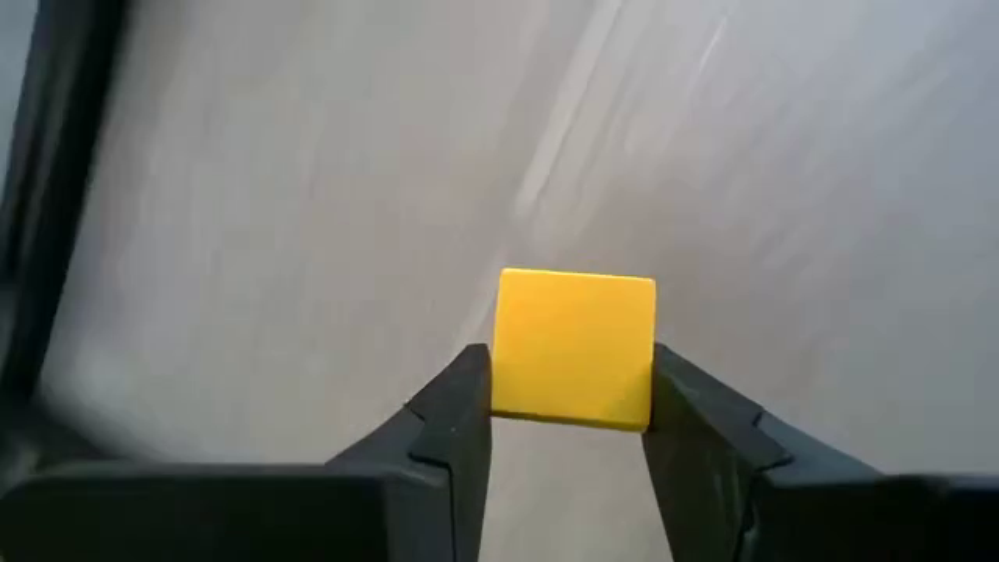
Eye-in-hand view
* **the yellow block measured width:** 28 mm
